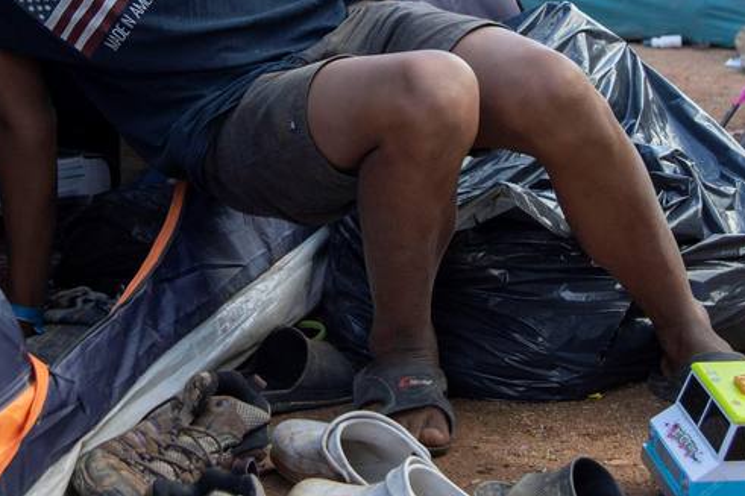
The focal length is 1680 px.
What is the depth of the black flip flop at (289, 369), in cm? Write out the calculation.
Edge pixels: (270, 333), (330, 407)
Real size parallel to the image plane ≈ 17.0 cm
Apparent size = √((330 − 270)² + (407 − 333)²) = 95 px
Depth = focal length × real size ÷ apparent size = 1680 × 17.0 ÷ 95 = 300.6 cm
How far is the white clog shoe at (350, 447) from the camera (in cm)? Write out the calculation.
Edge pixels: (269, 451), (429, 451)
Real size parallel to the image plane ≈ 24.7 cm
Apparent size = 429 − 269 = 160 px
Depth = focal length × real size ÷ apparent size = 1680 × 24.7 ÷ 160 = 259.4 cm
